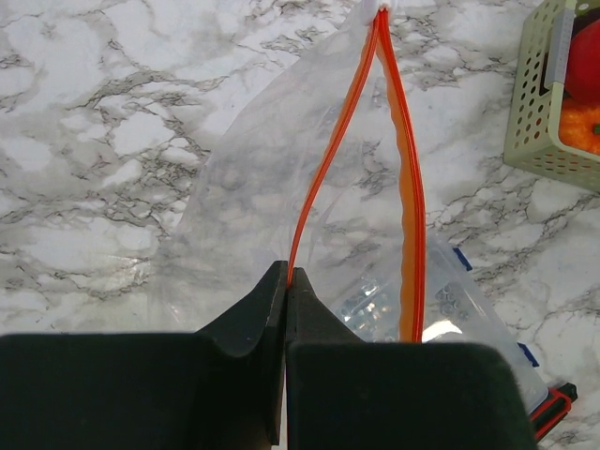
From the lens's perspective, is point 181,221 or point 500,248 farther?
point 500,248

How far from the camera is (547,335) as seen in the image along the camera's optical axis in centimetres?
41.2

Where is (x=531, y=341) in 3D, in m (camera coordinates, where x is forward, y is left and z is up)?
(0.408, -0.257, -0.126)

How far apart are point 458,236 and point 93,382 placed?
1.383 ft

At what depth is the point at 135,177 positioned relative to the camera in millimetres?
356

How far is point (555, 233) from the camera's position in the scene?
1.400 feet

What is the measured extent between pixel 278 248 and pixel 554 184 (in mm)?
338

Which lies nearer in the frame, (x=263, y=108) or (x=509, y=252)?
(x=263, y=108)

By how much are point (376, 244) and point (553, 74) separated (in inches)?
9.36

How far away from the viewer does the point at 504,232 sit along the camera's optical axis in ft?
1.364

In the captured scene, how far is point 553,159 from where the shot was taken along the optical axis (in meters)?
0.377

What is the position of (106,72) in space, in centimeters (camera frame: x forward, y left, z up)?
(36.1, 19.5, 15.6)

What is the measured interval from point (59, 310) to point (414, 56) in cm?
45.4

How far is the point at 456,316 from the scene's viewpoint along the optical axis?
1.244 ft

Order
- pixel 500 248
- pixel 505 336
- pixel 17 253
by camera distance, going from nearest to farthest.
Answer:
1. pixel 17 253
2. pixel 505 336
3. pixel 500 248

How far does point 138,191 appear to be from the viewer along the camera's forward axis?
355 millimetres

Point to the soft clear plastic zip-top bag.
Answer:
(244,187)

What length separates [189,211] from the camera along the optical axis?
36.2 centimetres

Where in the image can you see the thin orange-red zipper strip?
[408, 187]
